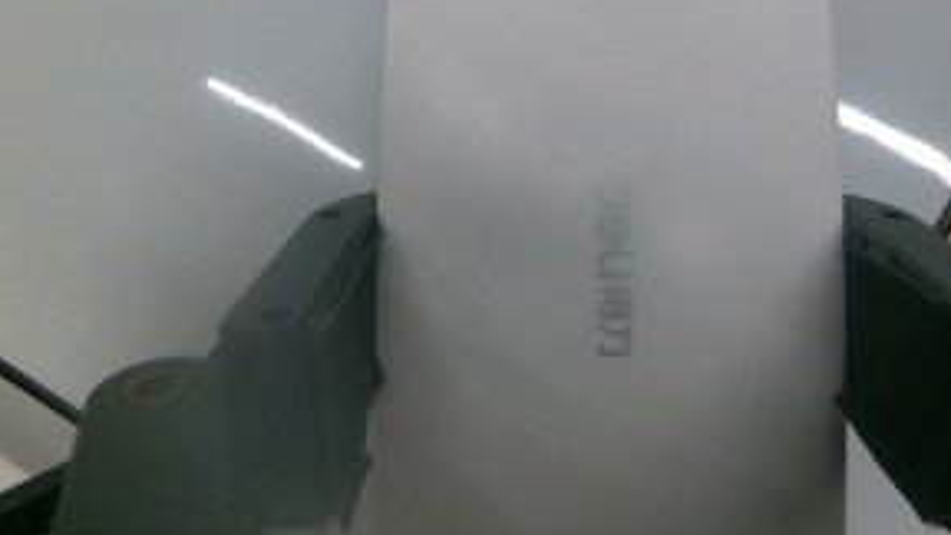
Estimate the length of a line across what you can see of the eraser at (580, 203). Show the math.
Real size ≈ 5.9 cm
Opposite edges: (378, 203), (840, 203)
Size in the image = 840 − 378 = 462 px
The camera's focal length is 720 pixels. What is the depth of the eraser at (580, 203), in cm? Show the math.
Distance = focal length × real size / size in the image = 720 × 5.9 / 462 = 9.2 cm
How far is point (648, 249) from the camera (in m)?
0.09
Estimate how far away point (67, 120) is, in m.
0.15
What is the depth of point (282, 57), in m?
0.14
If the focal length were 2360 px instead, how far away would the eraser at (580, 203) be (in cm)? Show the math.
Distance = focal length × real size / size in the image = 2360 × 5.9 / 462 = 30.1 cm
